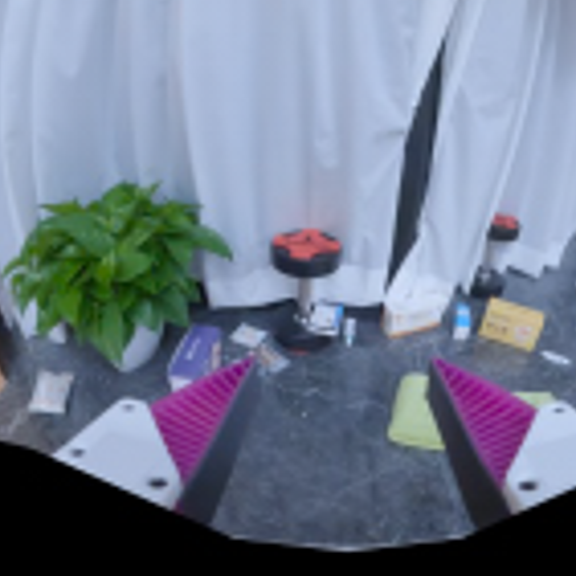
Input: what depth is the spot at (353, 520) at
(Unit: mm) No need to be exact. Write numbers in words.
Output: Four hundred ninety-six millimetres
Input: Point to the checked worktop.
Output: Checked worktop not visible
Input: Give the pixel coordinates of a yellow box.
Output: (512, 324)
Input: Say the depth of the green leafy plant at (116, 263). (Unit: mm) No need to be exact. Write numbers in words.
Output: Five hundred twenty-eight millimetres
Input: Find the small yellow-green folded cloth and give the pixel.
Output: (414, 410)
